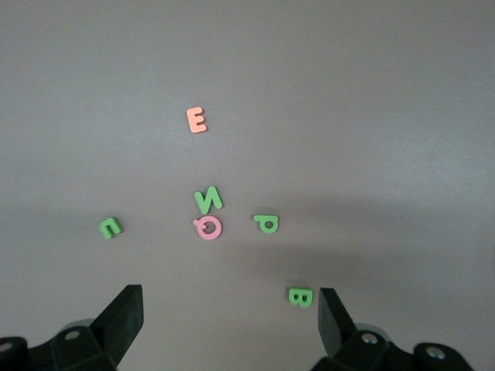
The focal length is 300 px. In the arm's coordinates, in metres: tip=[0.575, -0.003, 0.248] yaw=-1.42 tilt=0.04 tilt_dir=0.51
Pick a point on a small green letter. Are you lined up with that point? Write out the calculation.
Small green letter: at (299, 297)
Going straight down, the gripper lands at: (245, 224)
Gap right in the image: about 0.072 m
Gap up in the image: about -0.101 m
Image right, in the arm's axes = (cos(yaw), sin(yaw)) = (cos(-1.42), sin(-1.42)) = (0.150, -0.989)
Image up, in the arm's axes = (-sin(yaw), cos(yaw)) = (0.989, 0.150)
Move = gap right * image right + gap up * image up = 0.072 * (0.150, -0.989) + (-0.101) * (0.989, 0.150) = (-0.089, -0.086) m
Target = tip + move = (0.575, -0.003) + (-0.089, -0.086) = (0.486, -0.089) m
Length of the move = sqrt((-0.089)^2 + (-0.086)^2) = 0.124 m
Lined up (within 0.02 m)? 0.124 >= 0.02, so no
